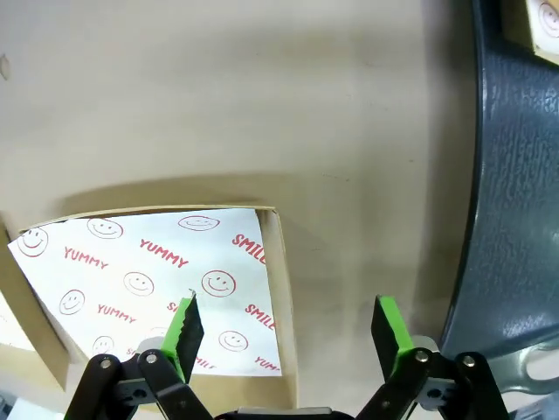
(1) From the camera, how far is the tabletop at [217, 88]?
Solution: Approximately 4.8 inches.
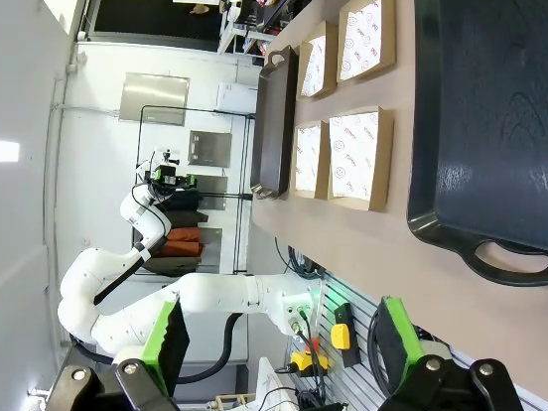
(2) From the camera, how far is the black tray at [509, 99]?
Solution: Approximately 11.1 inches.
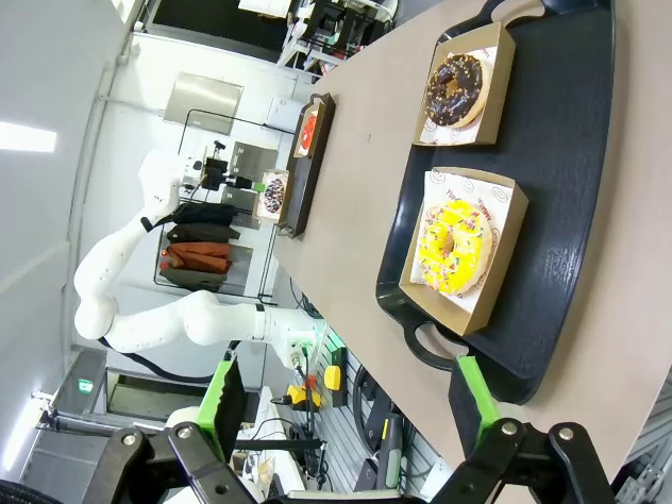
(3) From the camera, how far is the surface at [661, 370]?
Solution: Approximately 7.1 inches.
